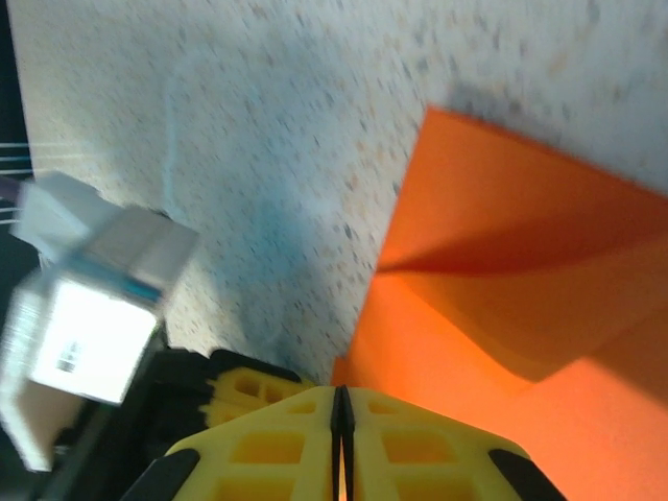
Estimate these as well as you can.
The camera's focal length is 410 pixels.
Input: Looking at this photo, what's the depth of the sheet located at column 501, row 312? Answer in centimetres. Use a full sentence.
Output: The depth of the sheet located at column 501, row 312 is 10.8 centimetres.
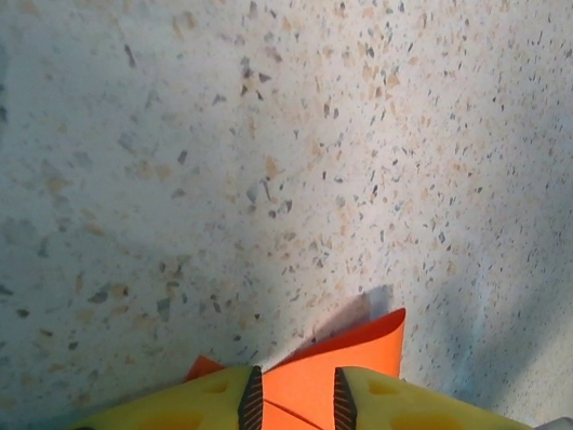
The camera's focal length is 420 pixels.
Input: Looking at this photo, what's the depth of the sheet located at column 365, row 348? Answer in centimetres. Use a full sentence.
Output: The depth of the sheet located at column 365, row 348 is 11.4 centimetres.
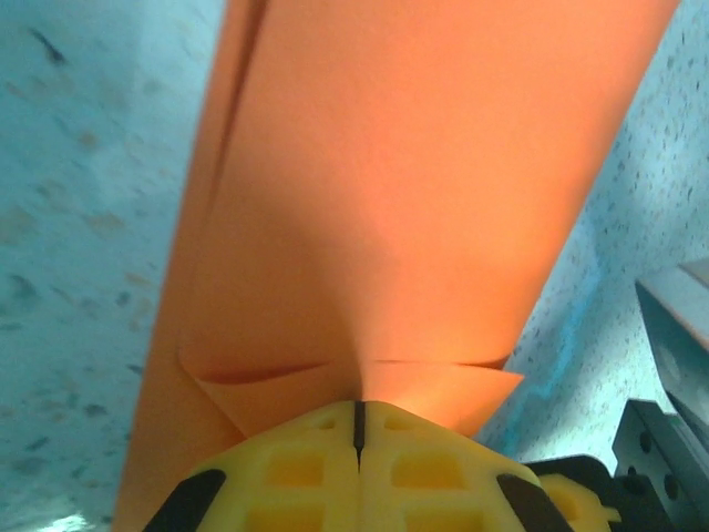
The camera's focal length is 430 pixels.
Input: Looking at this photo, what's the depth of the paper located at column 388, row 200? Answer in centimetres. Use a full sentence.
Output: The depth of the paper located at column 388, row 200 is 7.8 centimetres.
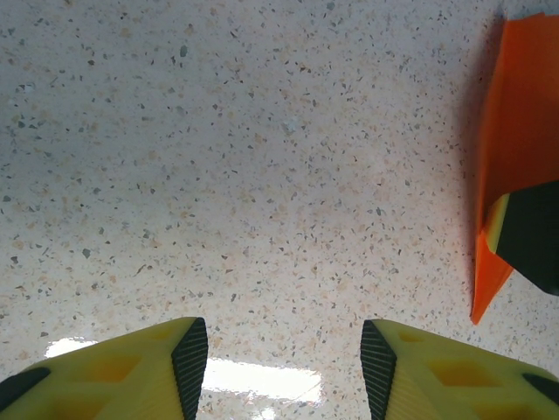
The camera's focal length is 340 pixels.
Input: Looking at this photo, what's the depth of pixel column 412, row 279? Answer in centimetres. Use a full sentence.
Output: The depth of pixel column 412, row 279 is 21.3 centimetres.
